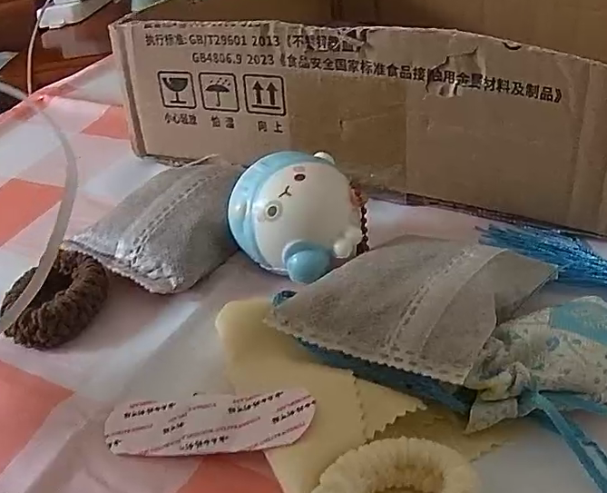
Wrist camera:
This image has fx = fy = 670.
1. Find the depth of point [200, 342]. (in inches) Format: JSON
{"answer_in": 9.1}
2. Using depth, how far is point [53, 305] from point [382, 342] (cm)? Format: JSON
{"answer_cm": 12.3}
